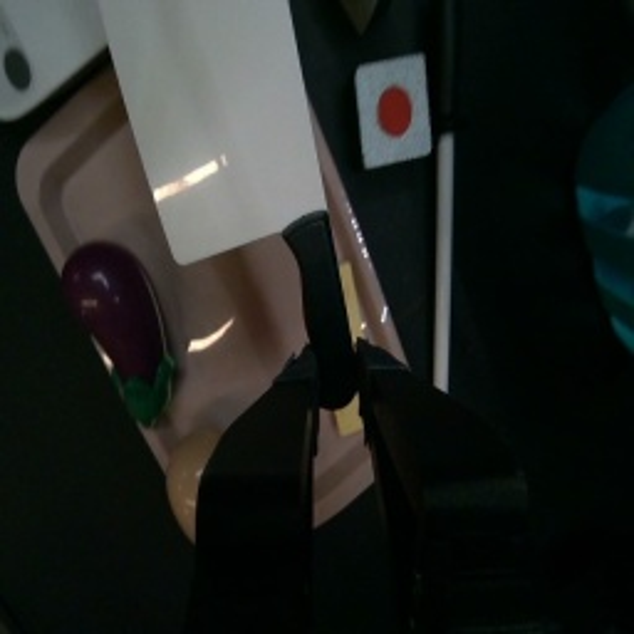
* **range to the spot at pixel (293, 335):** 252 mm
